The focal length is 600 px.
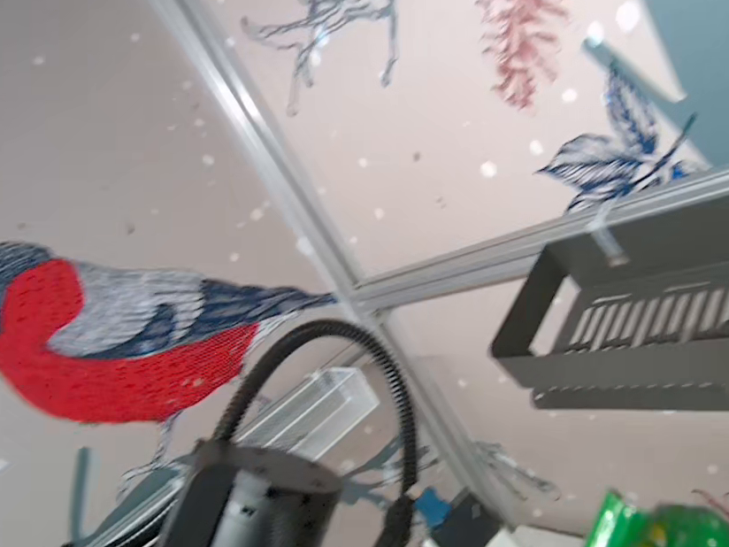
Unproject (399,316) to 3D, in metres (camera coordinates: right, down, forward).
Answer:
(0.058, 0.058, 0.872)

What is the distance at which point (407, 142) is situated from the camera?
26.48 inches

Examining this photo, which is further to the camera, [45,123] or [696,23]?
[45,123]

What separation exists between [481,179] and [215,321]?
383 millimetres

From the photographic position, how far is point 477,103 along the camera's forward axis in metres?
0.573

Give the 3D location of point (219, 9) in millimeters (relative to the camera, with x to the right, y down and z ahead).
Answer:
(-156, -295, 810)

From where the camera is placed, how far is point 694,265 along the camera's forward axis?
40.5cm

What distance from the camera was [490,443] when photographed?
0.862 meters

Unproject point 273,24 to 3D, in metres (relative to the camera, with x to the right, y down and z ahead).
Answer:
(-0.089, -0.264, 0.749)

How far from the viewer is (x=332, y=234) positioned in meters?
0.867

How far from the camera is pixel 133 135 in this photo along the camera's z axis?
80.6 cm

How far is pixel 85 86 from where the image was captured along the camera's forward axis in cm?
79.3

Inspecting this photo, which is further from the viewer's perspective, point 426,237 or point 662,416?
point 426,237

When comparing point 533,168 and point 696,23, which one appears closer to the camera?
point 696,23

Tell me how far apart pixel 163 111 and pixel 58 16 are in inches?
5.01

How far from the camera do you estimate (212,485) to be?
0.305 m

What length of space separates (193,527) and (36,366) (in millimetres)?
500

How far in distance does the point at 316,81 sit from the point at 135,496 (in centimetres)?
48.0

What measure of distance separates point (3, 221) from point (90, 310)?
0.111 metres

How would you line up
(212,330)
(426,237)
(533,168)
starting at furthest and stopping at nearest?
(212,330) → (426,237) → (533,168)

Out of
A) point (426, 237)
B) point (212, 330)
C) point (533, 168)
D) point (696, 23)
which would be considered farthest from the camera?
point (212, 330)

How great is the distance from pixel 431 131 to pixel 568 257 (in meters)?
0.216

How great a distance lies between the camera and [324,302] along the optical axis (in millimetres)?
877
